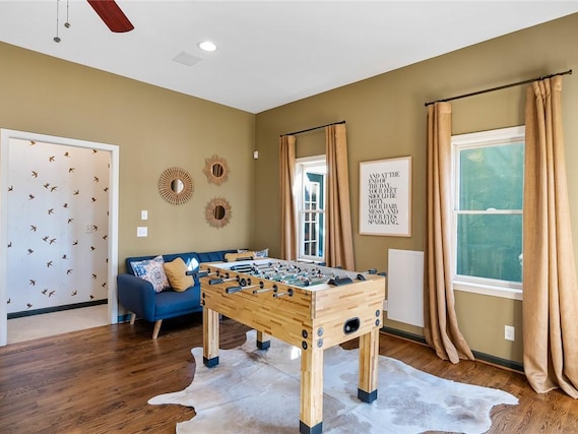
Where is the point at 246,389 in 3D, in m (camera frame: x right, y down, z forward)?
(-0.32, 1.31, 2.57)

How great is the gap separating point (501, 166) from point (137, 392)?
361 cm

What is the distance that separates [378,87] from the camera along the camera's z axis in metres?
3.88

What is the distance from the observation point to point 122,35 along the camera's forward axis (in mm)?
3133

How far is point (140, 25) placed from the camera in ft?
9.73

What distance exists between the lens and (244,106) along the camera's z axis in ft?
17.1

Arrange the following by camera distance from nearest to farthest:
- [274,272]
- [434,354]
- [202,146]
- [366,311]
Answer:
[366,311] → [274,272] → [434,354] → [202,146]

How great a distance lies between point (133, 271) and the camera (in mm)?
3971

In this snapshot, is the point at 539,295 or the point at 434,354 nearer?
the point at 539,295

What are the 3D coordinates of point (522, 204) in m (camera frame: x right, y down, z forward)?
(2.06, -0.11, 2.89)

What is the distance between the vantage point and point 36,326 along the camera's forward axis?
4.05m

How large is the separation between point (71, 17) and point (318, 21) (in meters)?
2.08

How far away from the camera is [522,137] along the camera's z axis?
2.86m

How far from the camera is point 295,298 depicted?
2076 millimetres

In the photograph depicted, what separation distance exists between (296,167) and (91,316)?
133 inches

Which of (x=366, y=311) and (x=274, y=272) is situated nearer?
(x=366, y=311)

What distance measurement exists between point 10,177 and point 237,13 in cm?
369

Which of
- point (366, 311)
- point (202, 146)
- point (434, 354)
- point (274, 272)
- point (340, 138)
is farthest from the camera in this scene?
point (202, 146)

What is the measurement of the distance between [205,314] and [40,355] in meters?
1.64

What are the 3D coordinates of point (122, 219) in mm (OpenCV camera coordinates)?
(-2032, 25, 4185)

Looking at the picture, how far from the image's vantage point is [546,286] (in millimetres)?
2545

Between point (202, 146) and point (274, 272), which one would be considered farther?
point (202, 146)

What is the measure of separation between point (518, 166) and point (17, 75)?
4.90m
